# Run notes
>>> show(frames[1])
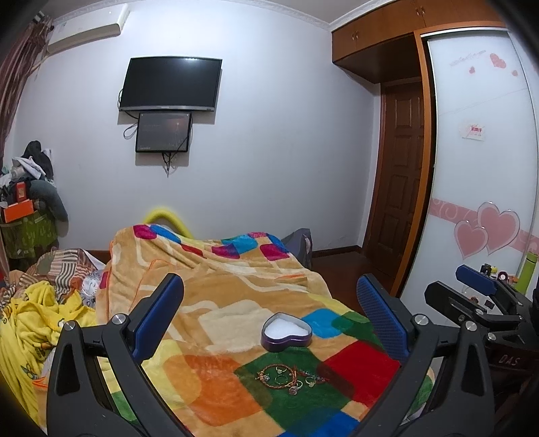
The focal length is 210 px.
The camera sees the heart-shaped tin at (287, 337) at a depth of 0.3m.
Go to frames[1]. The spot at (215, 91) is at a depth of 1.3m.
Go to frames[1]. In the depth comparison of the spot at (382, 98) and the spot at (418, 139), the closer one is the spot at (418, 139).
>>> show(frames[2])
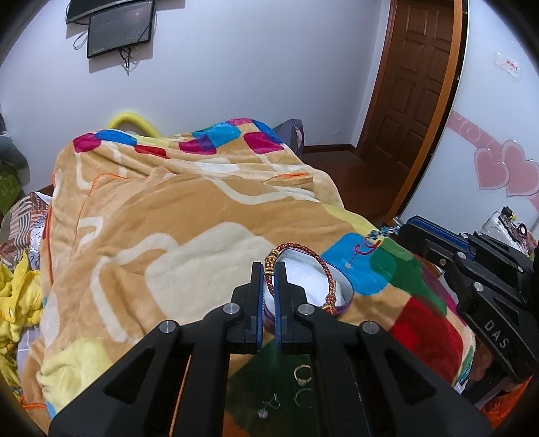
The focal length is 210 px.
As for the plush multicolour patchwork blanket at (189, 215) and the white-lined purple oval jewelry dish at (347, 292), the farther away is the plush multicolour patchwork blanket.
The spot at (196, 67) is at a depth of 1.0m.
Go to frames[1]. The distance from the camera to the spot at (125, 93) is 1.0m.
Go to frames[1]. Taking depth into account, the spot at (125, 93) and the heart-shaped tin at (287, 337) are 1.7m apart.
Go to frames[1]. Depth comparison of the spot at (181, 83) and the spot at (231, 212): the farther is the spot at (231, 212).
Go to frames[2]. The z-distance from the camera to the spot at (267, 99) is 1.3m.
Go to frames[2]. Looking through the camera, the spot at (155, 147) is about 0.6m away.
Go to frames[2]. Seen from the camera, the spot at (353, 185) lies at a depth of 1.6m.
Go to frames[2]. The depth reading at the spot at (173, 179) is 0.3m.
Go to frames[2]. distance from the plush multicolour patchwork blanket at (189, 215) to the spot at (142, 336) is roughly 0.2m
